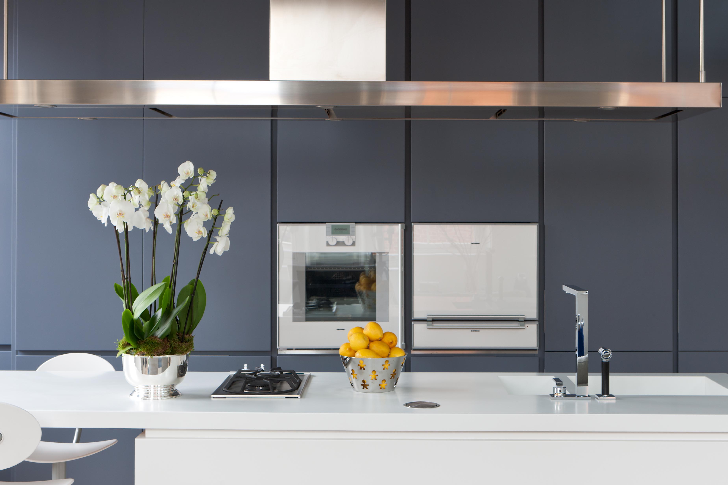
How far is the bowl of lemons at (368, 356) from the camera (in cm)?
252.9
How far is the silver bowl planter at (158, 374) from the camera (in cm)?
244.3
